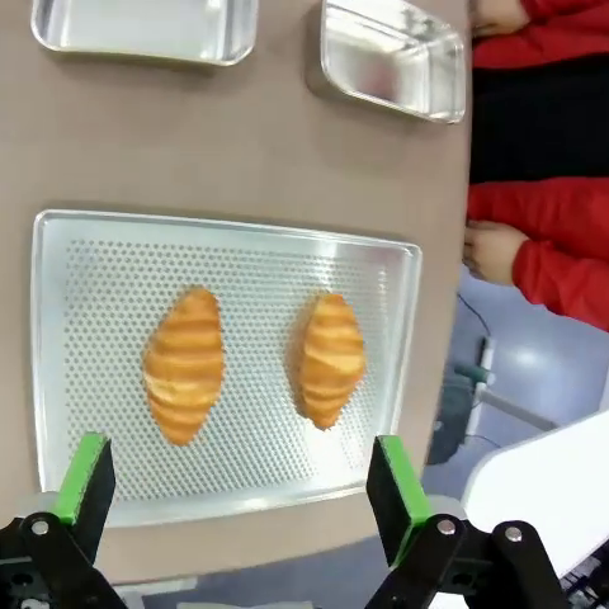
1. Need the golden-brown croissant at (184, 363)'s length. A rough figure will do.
14 cm
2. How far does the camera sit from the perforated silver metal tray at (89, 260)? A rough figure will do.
38 cm
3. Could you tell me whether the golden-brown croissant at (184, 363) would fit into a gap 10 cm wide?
yes
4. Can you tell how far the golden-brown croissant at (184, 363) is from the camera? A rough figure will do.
39 cm
